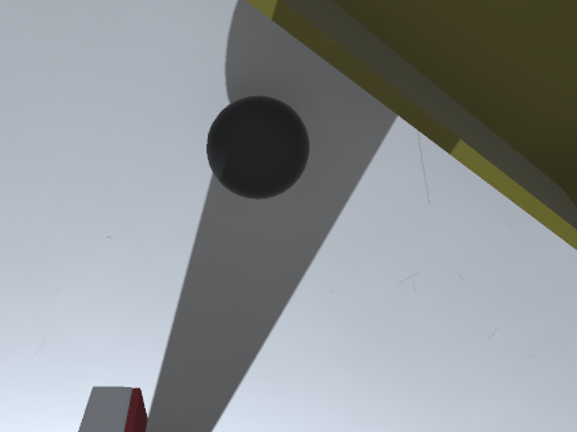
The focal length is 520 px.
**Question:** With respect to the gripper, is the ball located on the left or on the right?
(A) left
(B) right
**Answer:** (A)

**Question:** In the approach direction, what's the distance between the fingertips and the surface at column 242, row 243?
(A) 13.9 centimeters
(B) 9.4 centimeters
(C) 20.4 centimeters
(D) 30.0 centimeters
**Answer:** (A)

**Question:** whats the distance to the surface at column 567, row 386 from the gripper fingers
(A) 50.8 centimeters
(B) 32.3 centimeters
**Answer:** (B)

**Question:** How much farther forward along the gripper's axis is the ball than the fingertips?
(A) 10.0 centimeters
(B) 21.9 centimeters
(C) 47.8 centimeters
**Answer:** (A)

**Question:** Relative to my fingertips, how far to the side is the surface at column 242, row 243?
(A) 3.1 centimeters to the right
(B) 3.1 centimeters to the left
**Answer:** (B)

